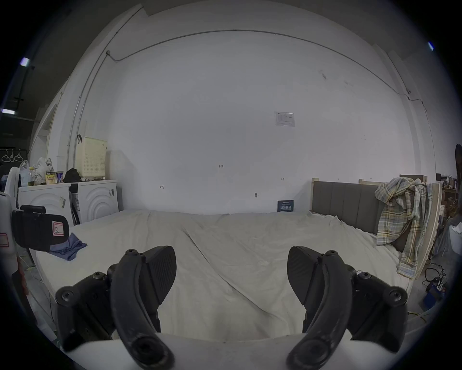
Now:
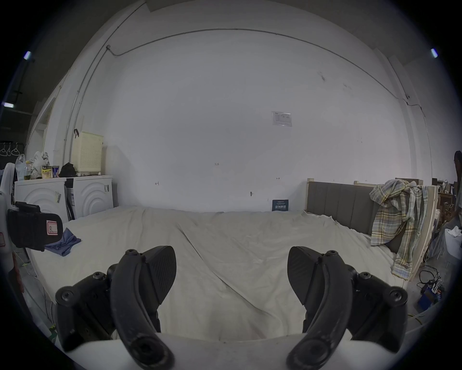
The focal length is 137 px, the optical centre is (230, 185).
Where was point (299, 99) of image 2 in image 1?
[301, 98]
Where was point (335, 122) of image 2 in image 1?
[337, 121]
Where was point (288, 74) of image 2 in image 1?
[289, 74]
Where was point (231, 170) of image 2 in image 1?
[236, 172]
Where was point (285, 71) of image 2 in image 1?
[285, 71]
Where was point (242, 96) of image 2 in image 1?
[244, 97]
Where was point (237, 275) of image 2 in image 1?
[243, 277]
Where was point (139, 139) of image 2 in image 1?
[143, 143]
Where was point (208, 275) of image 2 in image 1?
[214, 278]
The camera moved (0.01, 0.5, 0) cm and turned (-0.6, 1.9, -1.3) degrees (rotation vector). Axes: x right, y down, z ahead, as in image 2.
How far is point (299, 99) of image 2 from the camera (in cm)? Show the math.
In image 1: (301, 98)
Lens distortion: too large to triangulate
Depth: about 126.2 cm
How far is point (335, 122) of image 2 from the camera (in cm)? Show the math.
In image 1: (337, 121)
Lens distortion: too large to triangulate
Depth: about 127.6 cm
